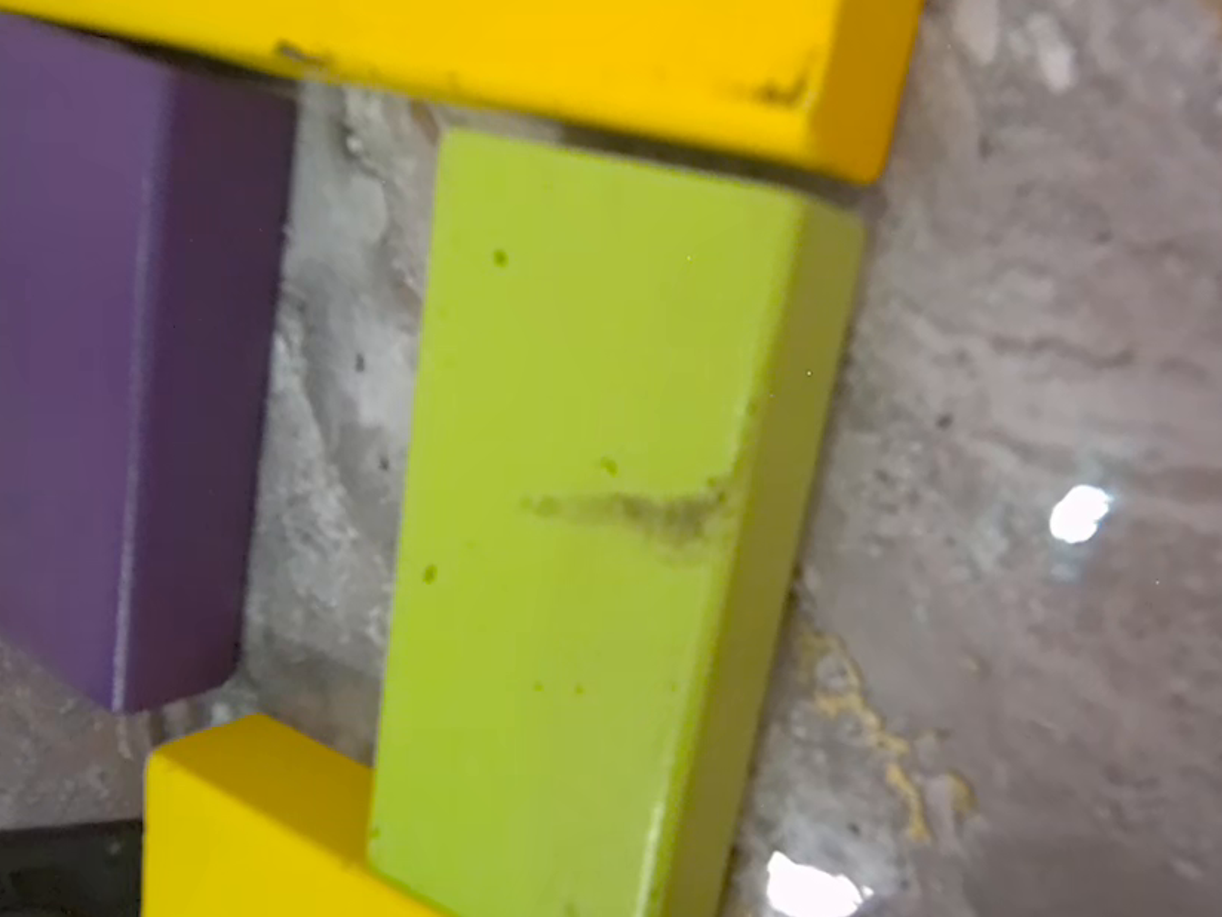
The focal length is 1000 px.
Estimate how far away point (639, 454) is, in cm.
7.1
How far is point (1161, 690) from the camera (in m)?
0.073
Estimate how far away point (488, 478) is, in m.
0.078
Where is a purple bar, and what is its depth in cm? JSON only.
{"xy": [126, 153], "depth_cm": 8.9}
